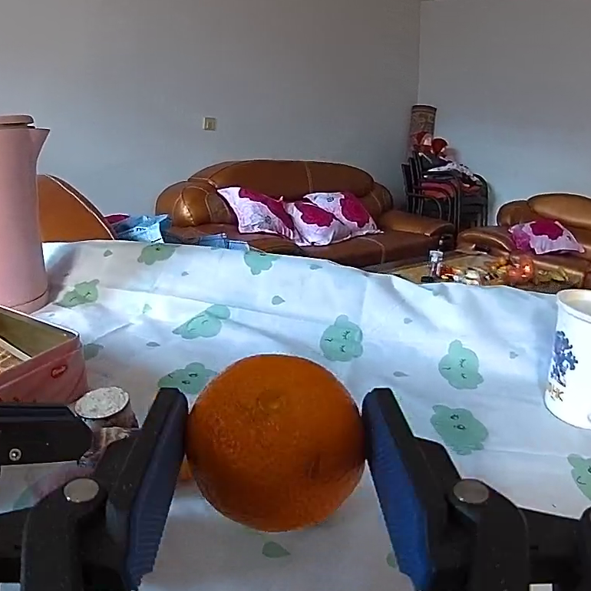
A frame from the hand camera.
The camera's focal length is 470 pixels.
would the small orange at pixel column 272, row 433 be more than 8 centimeters across
(yes/no)
=> No
